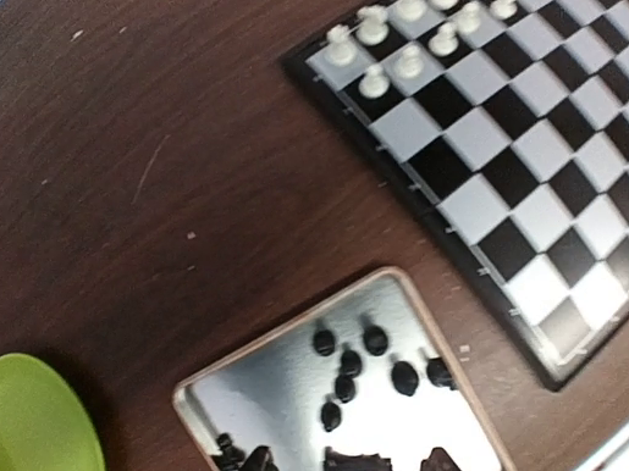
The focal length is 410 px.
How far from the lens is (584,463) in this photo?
214 millimetres

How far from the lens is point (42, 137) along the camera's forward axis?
0.302 meters

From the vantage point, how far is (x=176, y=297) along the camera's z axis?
26.6cm

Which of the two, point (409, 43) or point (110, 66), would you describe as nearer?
point (409, 43)

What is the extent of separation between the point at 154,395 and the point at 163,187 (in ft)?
0.481

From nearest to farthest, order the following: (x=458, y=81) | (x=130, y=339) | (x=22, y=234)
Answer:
(x=458, y=81) → (x=130, y=339) → (x=22, y=234)

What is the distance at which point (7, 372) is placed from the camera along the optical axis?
265 millimetres

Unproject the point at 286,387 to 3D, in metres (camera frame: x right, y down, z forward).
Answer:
(-0.019, 0.096, 0.249)

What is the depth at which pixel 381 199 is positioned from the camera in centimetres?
25.7

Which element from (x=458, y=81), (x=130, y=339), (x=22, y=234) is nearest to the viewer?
(x=458, y=81)

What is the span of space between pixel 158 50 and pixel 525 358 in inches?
13.92

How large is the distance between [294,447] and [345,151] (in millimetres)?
196

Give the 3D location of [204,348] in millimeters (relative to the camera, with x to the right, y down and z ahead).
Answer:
(-74, 74, 259)

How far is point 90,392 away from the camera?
0.876 feet

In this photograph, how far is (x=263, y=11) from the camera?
0.288 m

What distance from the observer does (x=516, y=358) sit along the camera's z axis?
9.14 inches

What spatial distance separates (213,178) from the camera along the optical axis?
27.4 cm

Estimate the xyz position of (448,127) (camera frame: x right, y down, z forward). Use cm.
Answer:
(8.3, -6.8, 24.1)

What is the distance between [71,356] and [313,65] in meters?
0.278

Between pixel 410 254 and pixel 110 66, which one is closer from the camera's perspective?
pixel 410 254

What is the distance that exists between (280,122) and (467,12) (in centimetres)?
15.4

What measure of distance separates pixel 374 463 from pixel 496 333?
11.4cm

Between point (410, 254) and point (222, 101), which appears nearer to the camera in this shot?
point (410, 254)
